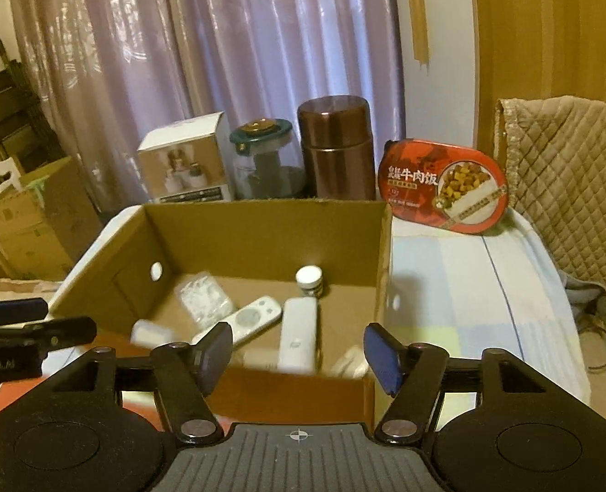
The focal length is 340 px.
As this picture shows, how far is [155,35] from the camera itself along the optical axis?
1163 millimetres

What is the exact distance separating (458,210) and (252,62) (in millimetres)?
1139

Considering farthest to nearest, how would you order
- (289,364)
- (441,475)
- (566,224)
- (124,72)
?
(124,72) → (566,224) → (289,364) → (441,475)

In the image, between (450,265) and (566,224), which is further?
(566,224)

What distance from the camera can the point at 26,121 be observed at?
4.341ft

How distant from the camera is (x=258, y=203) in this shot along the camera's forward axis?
0.392 metres

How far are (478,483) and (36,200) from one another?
1.259m

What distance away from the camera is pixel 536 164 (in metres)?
0.477

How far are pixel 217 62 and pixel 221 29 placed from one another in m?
0.148

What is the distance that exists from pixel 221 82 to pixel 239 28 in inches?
9.47

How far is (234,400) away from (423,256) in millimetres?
327

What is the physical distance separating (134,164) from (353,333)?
159.1 centimetres

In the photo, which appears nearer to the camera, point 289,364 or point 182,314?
point 289,364

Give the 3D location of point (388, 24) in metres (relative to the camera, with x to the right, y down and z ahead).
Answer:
(0.319, -0.824, 1.054)

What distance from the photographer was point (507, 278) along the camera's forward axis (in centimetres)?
39.9

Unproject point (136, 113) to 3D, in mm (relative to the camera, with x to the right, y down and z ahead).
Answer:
(-785, -627, 1396)

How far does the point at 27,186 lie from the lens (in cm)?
87.8

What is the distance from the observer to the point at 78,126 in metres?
1.428

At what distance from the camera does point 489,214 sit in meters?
0.447

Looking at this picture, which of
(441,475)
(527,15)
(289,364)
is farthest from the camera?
(527,15)

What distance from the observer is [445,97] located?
670 mm

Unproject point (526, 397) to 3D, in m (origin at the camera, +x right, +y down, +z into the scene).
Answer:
(0.050, 0.033, 0.059)
